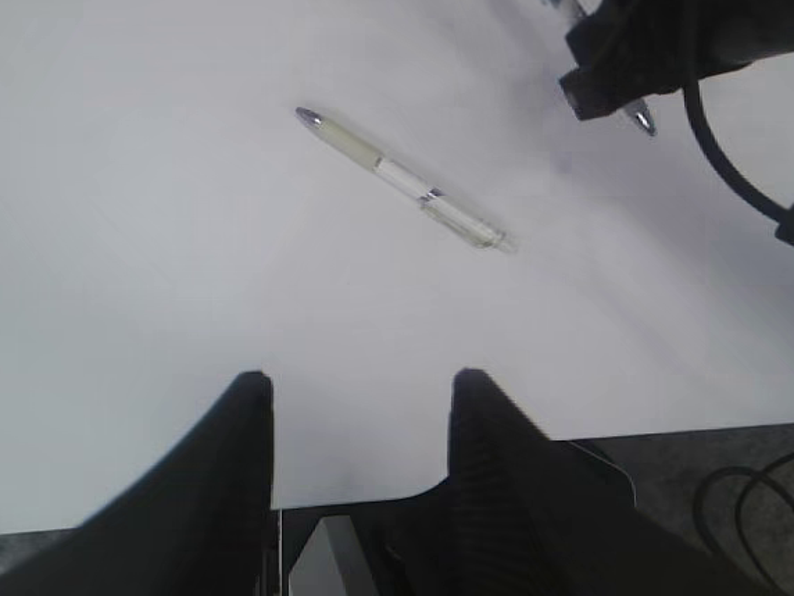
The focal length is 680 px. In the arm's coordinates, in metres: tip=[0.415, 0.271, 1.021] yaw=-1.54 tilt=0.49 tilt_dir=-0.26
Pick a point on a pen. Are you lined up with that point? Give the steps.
Pen: pixel (478, 234)
Spot straight below the gripper: (284, 345)
Offset right in the image ≈ 0.107 m
Offset up in the image ≈ 0.063 m
Image right, in the arm's axes = (cos(yaw), sin(yaw)) = (cos(-1.54), sin(-1.54)) = (0.031, -1.000)
Image up, in the arm's axes = (-sin(yaw), cos(yaw)) = (1.000, 0.031)
Move = offset right × image right + offset up × image up = 0.107 × (0.031, -1.000) + 0.063 × (1.000, 0.031) = (0.066, -0.105) m
Goal = tip + move = (0.415, 0.271) + (0.066, -0.105) = (0.481, 0.166) m
Distance to move = √(0.066² + (-0.105)²) = 0.124 m
Lined up (within 0.02 m)? 0.124 ≥ 0.02, so no
